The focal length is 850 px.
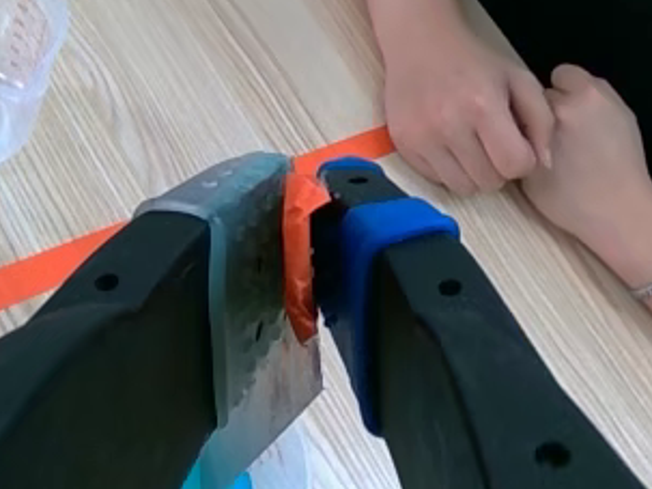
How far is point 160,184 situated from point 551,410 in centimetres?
41.4

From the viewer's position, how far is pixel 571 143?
529mm

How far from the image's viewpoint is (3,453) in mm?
69

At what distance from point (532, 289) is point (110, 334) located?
0.47 m

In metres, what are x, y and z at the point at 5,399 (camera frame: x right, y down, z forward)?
(-0.026, 0.013, 0.072)

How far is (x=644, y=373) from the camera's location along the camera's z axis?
536 millimetres

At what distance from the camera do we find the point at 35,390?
7.4 cm

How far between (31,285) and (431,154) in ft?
0.79

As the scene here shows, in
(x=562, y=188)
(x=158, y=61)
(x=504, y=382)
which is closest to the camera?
(x=504, y=382)

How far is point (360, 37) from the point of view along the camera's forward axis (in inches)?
22.59

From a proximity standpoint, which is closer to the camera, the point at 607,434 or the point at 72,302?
the point at 72,302

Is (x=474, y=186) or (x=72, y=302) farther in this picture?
(x=474, y=186)

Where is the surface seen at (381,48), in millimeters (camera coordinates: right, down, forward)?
(38, -134, 568)

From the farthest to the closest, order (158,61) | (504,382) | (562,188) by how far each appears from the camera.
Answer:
1. (562,188)
2. (158,61)
3. (504,382)

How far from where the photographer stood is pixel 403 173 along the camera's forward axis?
535 millimetres

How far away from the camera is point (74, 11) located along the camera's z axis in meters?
0.50

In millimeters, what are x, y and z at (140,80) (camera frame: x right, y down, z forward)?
(-108, -96, 494)

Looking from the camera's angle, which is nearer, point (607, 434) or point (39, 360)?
point (39, 360)

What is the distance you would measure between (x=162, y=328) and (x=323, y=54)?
0.48 m

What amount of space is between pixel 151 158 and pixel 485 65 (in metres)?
0.21

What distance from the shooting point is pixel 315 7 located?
570mm

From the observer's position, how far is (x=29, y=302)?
1.359ft

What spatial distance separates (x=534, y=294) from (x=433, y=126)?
125 mm
